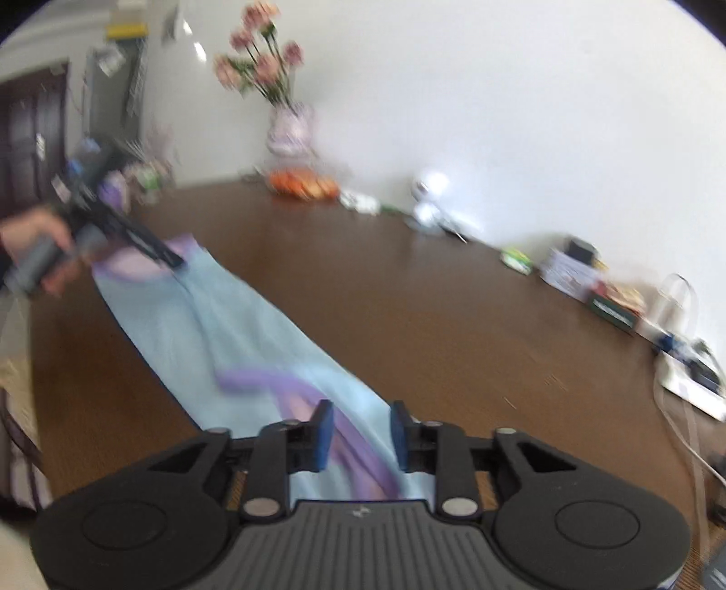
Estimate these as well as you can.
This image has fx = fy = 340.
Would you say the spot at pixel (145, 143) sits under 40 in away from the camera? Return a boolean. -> False
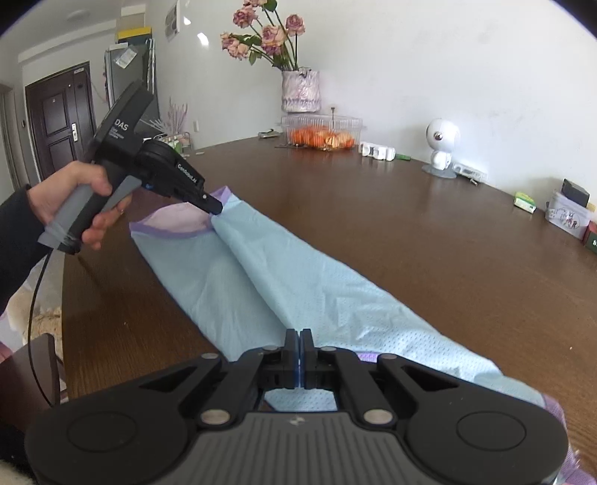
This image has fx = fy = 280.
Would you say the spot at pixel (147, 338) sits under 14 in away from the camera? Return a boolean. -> True
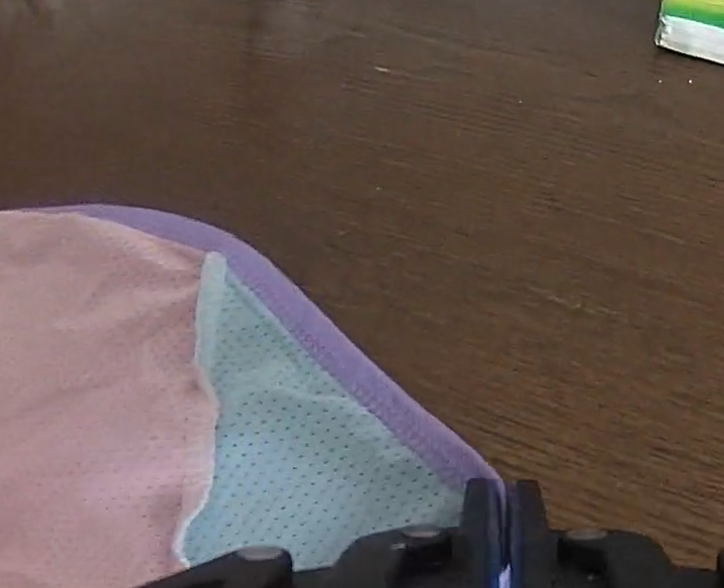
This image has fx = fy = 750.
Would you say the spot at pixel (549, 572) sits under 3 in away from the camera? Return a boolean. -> False
